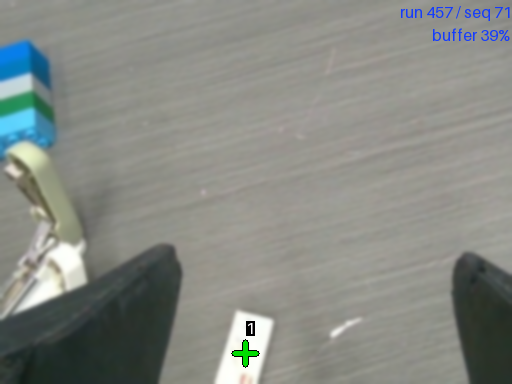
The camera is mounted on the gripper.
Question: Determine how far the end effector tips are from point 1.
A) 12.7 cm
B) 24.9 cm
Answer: B

